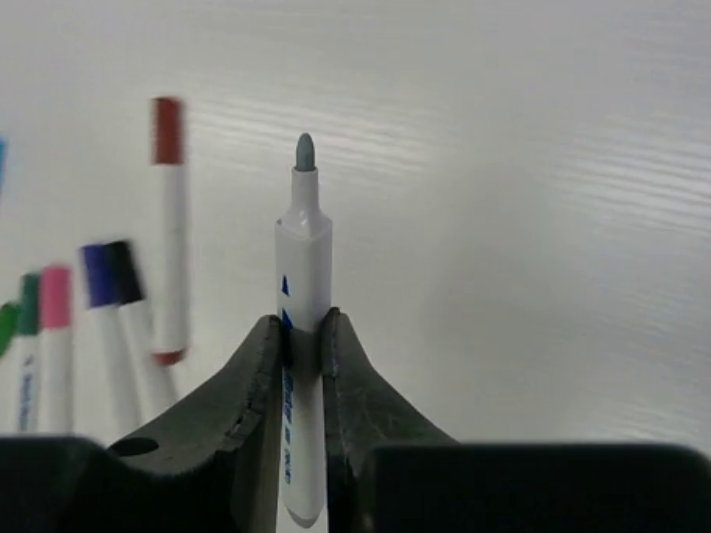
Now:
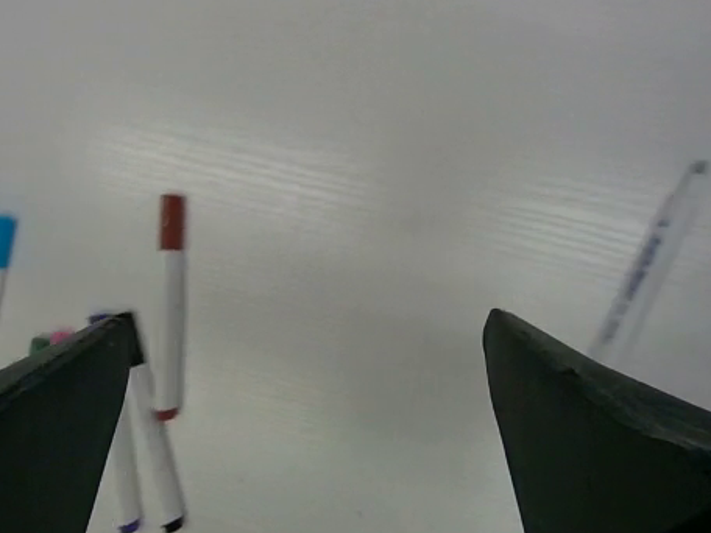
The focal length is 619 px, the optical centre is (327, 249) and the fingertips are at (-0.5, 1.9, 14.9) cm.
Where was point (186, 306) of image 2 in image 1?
[187, 231]
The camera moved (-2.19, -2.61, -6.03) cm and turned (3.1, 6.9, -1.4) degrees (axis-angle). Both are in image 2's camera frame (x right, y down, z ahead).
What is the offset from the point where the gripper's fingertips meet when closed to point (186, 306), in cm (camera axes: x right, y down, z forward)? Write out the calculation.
In image 1: (187, 231)
Lens distortion: small
Corrected for the turn = (187, 231) rotated by (-3.1, -6.9, 1.4) degrees = (106, 260)
Parallax in x = 106 - 186 = -80 px
Pixels from centre = 106 - 327 = -221 px
Depth = (focal length * move right - pixels from centre * move ahead) / parallax = (619 * (-2.19) - (-221) * (-6.03)) / (-80) = (-1355.61 - 1332.63) / (-80) = -2688.24 / (-80) = 33.6 cm
Right of the camera = (x - centre x) * depth / focal length = (186 - 327) * 33.6 / 619 = -7.7 cm
Down from the camera = (y - centre y) * depth / focal length = (306 - 249) * 33.6 / 619 = 3.1 cm
Offset = (right, down, depth) - fingertips = (-7.7, 3.1, 33.6) - (-0.5, 1.9, 14.9) = (-7.2, 1.2, 18.7) cm
Is that point where the fingertips would close? no
